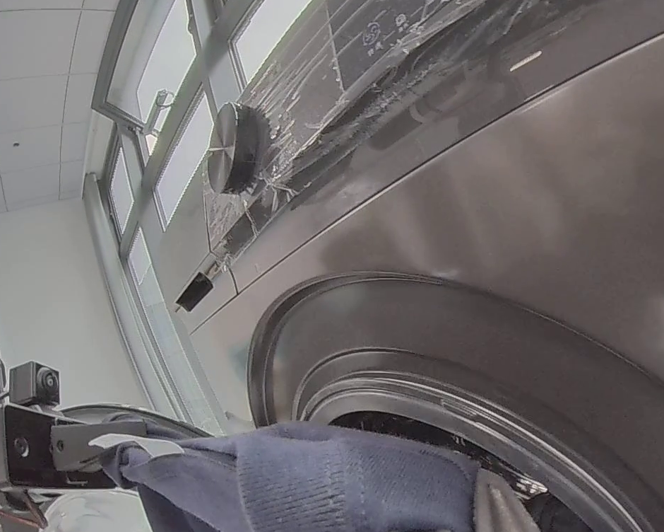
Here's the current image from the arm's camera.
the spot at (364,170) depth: 169 millimetres
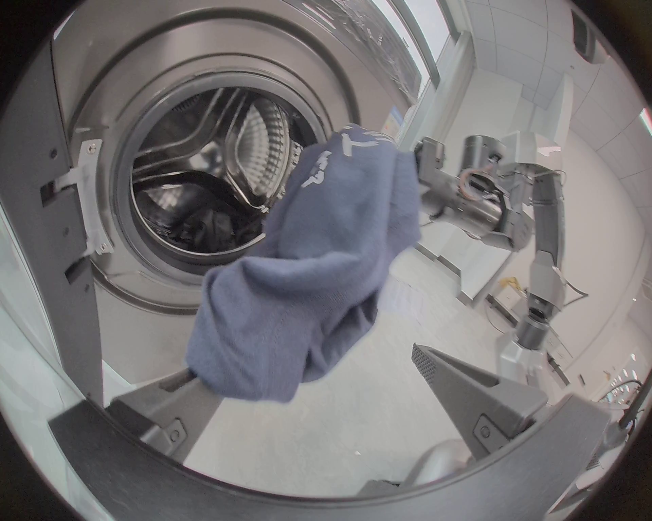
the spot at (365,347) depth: 663 millimetres
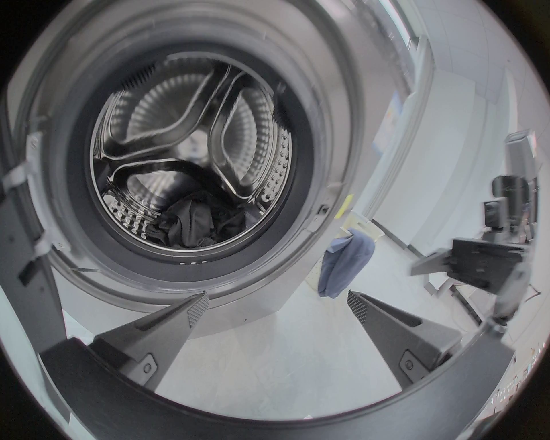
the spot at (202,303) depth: 86 millimetres
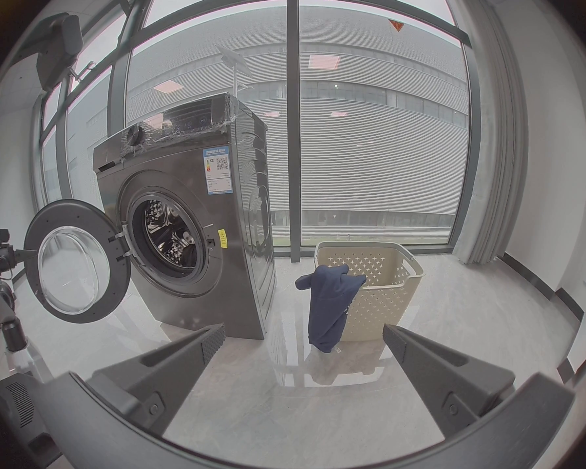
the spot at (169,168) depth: 368 millimetres
